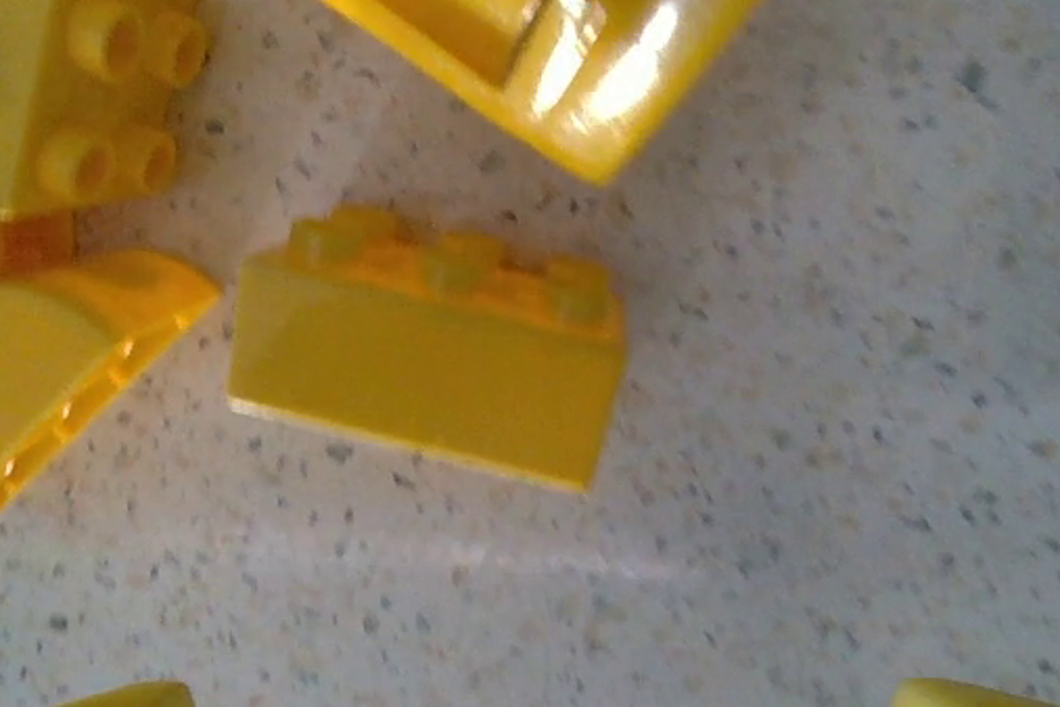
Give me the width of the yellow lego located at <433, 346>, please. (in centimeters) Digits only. 4.7
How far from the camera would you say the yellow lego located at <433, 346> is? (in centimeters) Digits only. 9.9
